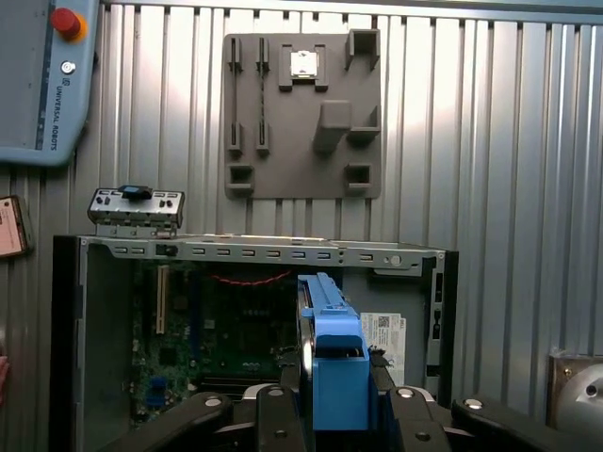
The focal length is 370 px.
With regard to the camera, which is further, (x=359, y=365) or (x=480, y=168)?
(x=480, y=168)

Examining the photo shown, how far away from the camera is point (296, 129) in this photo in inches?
19.39

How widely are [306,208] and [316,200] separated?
0.056 ft

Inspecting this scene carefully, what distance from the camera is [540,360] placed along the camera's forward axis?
50.7cm

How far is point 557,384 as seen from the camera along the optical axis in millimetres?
502

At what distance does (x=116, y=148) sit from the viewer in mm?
496

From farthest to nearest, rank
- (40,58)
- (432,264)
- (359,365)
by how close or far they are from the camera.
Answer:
(40,58) > (432,264) > (359,365)

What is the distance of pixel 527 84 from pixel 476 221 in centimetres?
20.0

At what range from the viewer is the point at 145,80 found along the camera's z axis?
0.495 meters

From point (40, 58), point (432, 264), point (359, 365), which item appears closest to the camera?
point (359, 365)

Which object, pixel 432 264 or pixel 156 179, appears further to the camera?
pixel 156 179

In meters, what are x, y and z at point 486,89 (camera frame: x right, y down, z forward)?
(0.252, -0.192, 0.502)

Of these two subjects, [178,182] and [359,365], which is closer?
[359,365]

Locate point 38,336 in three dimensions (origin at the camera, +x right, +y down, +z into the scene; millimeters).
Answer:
(-355, 143, 497)

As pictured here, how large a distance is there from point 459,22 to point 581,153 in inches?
9.70

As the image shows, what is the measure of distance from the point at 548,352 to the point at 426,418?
0.526 meters

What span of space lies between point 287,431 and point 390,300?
0.883ft

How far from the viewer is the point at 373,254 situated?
329mm

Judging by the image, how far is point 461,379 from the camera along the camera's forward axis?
506 mm

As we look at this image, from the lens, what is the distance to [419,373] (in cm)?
34.5

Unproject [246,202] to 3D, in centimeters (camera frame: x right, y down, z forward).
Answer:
(-7.4, -3.7, 49.9)

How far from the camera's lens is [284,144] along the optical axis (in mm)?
493

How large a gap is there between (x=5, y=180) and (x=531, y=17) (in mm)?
744
